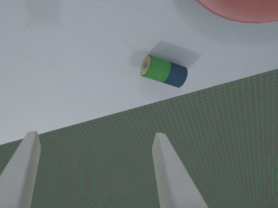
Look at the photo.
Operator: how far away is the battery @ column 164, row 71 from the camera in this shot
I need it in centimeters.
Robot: 39.3 centimeters.
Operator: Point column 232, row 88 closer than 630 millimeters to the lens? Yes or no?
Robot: No.
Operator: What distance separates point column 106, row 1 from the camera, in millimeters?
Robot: 340 millimeters.
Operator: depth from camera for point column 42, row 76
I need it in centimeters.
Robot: 41.9 centimeters.
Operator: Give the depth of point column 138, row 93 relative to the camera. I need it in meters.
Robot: 0.464 meters.
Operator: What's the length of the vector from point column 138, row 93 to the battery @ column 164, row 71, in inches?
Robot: 3.3 inches.
